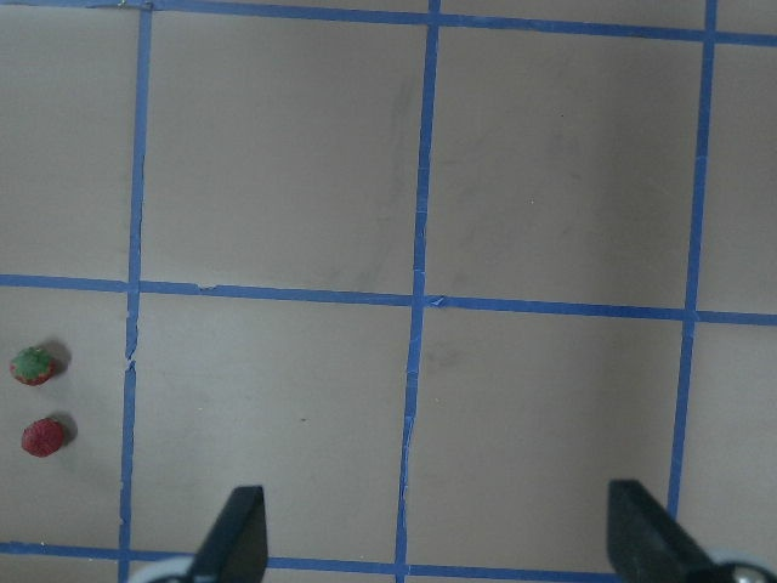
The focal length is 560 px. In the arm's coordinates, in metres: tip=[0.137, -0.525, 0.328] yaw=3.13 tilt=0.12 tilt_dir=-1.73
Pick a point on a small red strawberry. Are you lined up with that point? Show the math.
Small red strawberry: at (44, 436)
Spot straight below the gripper: (402, 365)
Offset right in the image ≈ -0.301 m
Offset up in the image ≈ -0.050 m
Image right, in the arm's axes = (cos(yaw), sin(yaw)) = (cos(3.13), sin(3.13)) = (-1.000, 0.012)
Image up, in the arm's axes = (-sin(yaw), cos(yaw)) = (-0.012, -1.000)
Move = offset right × image right + offset up × image up = -0.301 × (-1.000, 0.012) + (-0.050) × (-0.012, -1.000) = (0.302, 0.046) m
Goal = tip + move = (0.137, -0.525) + (0.302, 0.046) = (0.439, -0.479) m
Distance to move = √(0.302² + 0.046²) = 0.305 m
Lined up (within 0.02 m)? 0.305 ≥ 0.02, so no
